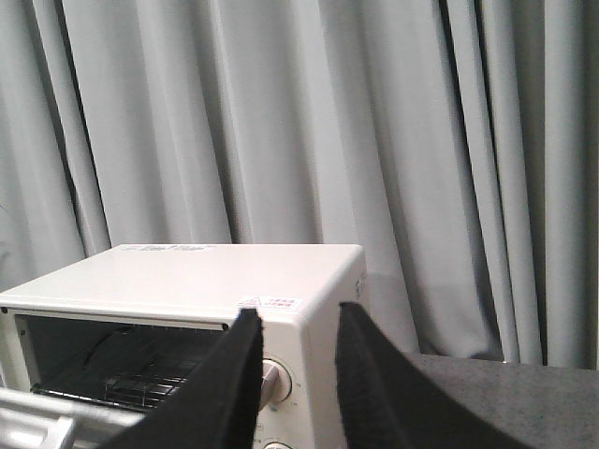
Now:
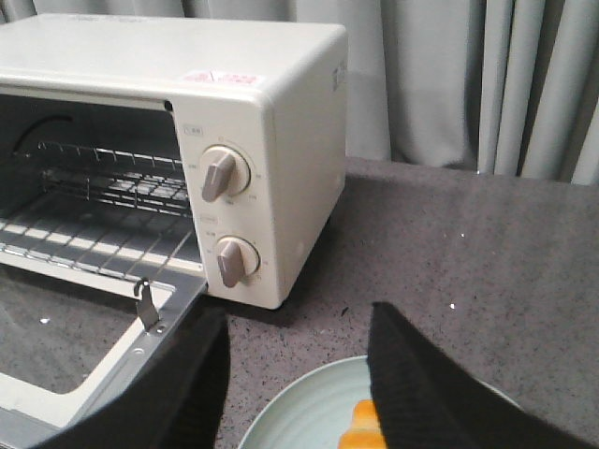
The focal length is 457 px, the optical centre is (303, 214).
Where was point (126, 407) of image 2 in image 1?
on the gripper
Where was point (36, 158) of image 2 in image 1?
[100, 369]
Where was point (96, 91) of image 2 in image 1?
[169, 318]
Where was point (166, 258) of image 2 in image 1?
out of view
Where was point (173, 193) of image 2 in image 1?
hidden
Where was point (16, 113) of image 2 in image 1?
[89, 330]
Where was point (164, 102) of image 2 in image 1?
[222, 324]
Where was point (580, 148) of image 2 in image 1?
[597, 334]
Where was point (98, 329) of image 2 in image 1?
out of view
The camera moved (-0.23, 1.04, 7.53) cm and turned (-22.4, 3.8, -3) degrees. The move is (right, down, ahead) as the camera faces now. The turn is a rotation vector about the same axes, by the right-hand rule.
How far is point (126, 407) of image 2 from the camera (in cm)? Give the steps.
Same point in image 1: it moves with the camera, so can't triangulate
Estimated depth ≈ 7.2 cm
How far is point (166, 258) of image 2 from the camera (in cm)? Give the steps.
Same point in image 1: out of view, so can't triangulate
Estimated depth ≈ 40.1 cm
